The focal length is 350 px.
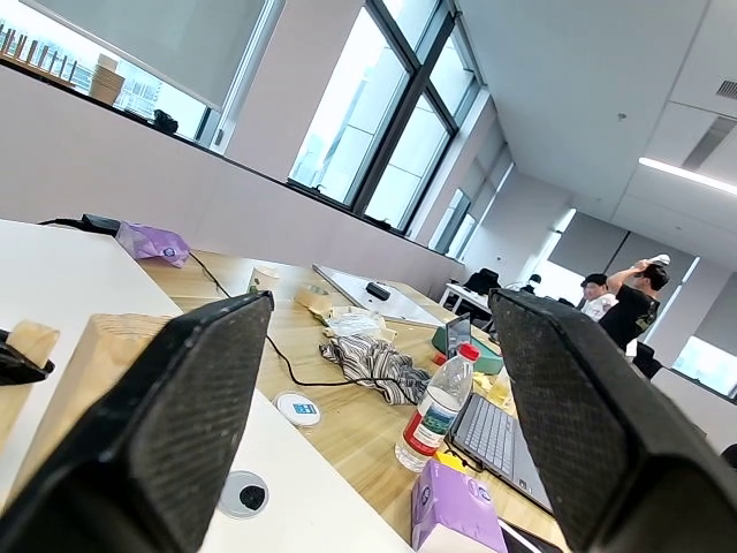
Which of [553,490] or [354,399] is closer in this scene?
[553,490]

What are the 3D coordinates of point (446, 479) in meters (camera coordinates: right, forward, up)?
(0.100, 0.504, -0.276)

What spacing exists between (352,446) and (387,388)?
0.22 meters

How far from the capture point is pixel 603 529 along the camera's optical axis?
6.0cm

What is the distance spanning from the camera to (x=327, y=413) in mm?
638

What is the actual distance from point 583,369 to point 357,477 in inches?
21.40

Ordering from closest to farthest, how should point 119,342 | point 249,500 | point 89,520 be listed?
point 89,520
point 119,342
point 249,500

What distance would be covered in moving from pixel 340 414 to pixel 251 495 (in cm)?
27.0

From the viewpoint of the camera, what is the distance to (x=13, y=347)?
226 millimetres

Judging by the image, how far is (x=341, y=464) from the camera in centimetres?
53.5

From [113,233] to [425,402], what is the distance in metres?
0.86

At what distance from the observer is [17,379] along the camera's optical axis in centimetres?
22.6

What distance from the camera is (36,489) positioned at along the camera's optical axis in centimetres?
4.2

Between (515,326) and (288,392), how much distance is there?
0.61 meters

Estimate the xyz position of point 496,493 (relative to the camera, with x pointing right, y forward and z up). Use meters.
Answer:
(0.219, 0.641, -0.377)

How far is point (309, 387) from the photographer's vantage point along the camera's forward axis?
2.239 ft

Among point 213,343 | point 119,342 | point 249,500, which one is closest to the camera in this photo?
point 213,343

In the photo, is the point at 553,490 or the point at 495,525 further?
the point at 495,525

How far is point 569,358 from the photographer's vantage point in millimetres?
64

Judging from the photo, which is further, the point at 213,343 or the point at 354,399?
the point at 354,399

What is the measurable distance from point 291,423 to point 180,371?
557 mm

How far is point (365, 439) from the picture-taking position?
61.9 cm

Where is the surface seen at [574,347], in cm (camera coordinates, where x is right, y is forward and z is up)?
(3.6, 6.4, -1.1)
